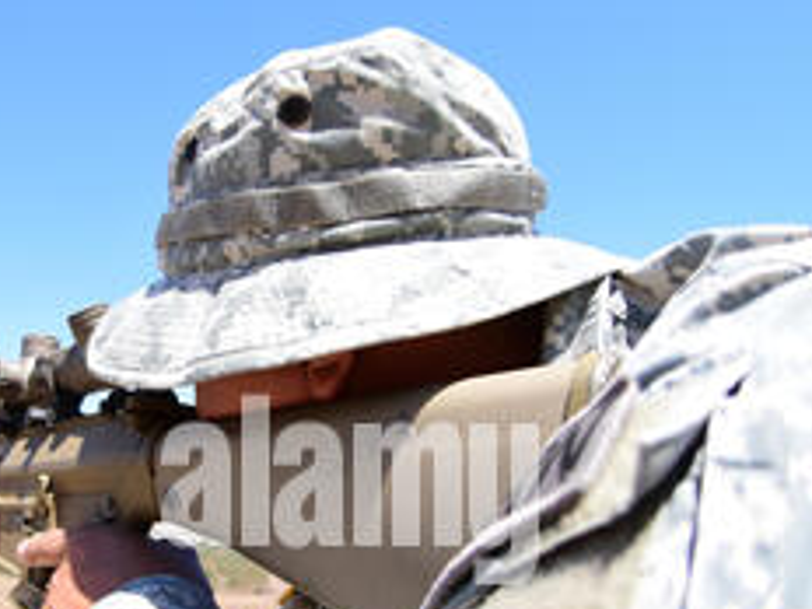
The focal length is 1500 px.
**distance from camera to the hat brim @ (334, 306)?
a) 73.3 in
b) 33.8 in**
b

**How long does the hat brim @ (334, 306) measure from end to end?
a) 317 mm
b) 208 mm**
a

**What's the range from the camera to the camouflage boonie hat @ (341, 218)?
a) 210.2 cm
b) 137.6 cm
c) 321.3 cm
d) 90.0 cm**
d

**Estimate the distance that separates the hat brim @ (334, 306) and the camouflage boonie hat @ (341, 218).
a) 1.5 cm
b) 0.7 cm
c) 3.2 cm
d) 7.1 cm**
d

